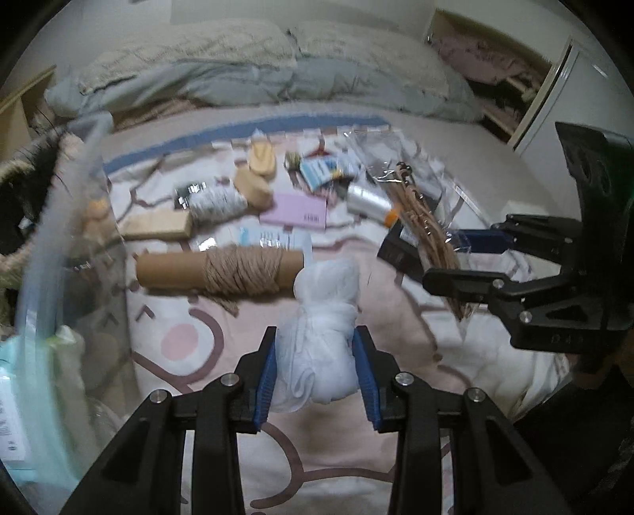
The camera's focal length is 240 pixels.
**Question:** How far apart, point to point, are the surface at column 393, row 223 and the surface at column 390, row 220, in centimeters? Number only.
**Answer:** 3.5

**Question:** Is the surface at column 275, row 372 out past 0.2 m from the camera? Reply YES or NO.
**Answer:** NO

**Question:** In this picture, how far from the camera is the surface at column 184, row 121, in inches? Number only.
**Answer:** 18.8

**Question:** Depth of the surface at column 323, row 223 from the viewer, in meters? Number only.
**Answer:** 0.346

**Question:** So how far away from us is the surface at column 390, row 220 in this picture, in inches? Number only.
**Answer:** 13.9

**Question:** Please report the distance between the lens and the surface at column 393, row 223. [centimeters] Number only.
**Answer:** 32.2

